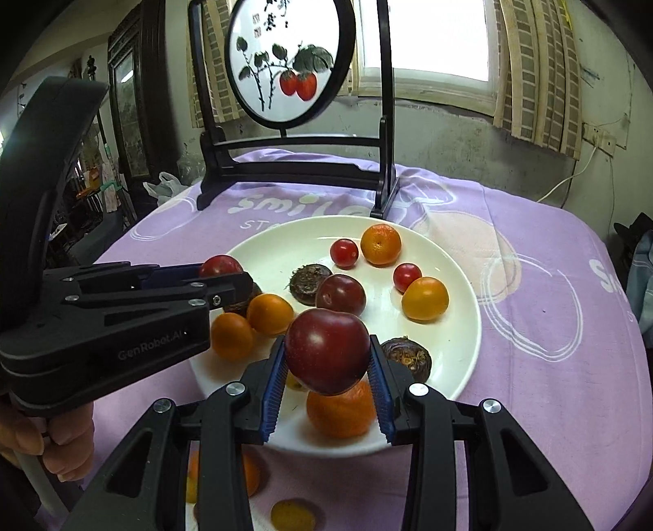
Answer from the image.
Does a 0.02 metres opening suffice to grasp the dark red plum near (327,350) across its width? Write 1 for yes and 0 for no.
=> 0
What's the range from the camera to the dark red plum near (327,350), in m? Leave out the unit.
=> 0.10
